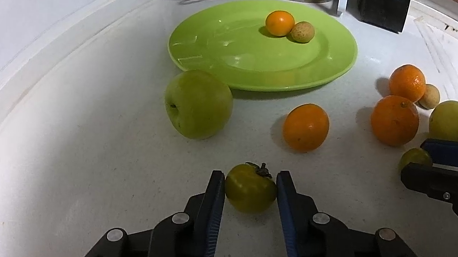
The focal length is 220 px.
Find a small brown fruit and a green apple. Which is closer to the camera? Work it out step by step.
Small brown fruit: at (303, 31), depth ~ 23.9 cm
Green apple: at (199, 101), depth ~ 13.9 cm
Depths: 13.9 < 23.9
Closer: green apple
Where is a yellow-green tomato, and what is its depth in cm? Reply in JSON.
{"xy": [249, 185], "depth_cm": 11.2}
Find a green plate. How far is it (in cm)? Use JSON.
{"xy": [225, 41], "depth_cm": 25.6}
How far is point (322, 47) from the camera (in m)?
0.242
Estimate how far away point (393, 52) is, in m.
0.262
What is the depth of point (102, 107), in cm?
19.3
